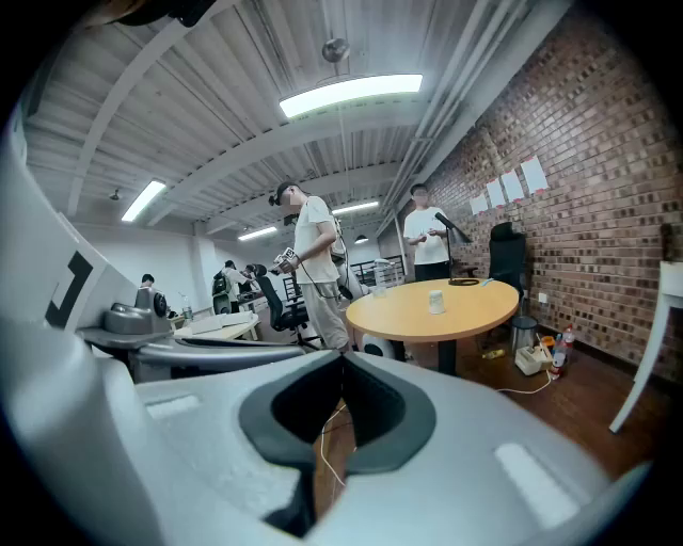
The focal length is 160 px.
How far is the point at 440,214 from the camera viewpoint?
3.334 feet

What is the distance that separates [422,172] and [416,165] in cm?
36.4

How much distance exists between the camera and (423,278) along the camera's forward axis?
70.46 inches

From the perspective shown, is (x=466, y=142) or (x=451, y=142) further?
(x=451, y=142)

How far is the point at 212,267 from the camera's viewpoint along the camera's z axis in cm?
374.4

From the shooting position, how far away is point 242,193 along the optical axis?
302.8cm

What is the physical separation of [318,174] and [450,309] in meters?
3.487

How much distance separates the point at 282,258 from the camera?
1.133 meters

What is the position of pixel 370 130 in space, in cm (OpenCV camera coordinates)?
(44.9, -225.0, 207.1)

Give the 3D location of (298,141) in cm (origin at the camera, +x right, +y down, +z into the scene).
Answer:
(-56.9, -167.7, 170.5)

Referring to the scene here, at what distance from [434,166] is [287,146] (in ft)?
8.190

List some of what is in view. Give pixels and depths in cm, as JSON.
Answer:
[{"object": "cup", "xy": [435, 303], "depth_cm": 63.7}]

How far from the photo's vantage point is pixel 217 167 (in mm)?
1776

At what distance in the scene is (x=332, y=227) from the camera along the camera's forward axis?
1202 mm

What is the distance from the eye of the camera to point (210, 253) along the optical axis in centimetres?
371.8

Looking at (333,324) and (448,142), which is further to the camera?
(448,142)

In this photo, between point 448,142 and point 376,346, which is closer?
point 376,346

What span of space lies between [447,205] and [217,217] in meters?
5.183
